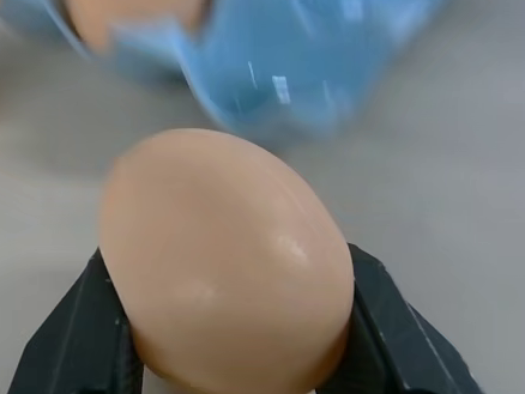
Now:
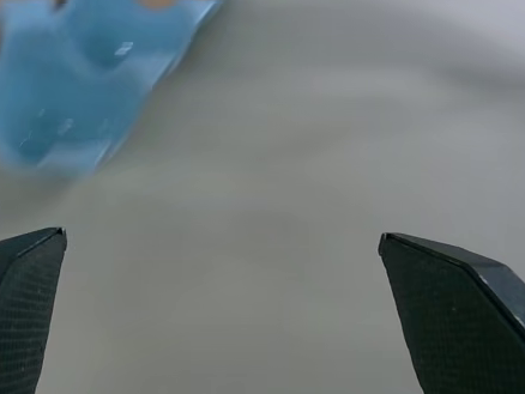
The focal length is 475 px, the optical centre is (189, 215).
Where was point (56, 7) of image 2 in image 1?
out of view
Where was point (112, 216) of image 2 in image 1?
[329, 195]
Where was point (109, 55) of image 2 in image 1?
[338, 14]
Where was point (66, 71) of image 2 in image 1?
[290, 25]
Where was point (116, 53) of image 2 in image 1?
[346, 11]
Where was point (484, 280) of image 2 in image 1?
on the gripper
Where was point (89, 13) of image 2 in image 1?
out of view
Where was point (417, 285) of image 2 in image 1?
on the gripper
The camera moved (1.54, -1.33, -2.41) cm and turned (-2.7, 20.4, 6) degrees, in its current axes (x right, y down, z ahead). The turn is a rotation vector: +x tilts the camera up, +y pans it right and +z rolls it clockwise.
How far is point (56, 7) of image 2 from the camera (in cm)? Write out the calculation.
In image 1: out of view, so can't triangulate
Depth: about 16.3 cm
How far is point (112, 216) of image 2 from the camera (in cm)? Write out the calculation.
In image 1: (329, 195)
Lens distortion: small
Without the rotation = (329, 195) rotated by (2.7, -20.4, -6) degrees = (153, 168)
Parallax in y = 168 - 216 = -48 px
Pixels from centre = 168 - 215 = -47 px
Depth = (focal length * move down - pixels from centre * move ahead) / parallax = (475 * (-1.33) - (-47) * (-2.41)) / (-48) = (-631.75 - 113.27) / (-48) = -745.02 / (-48) = 15.5 cm
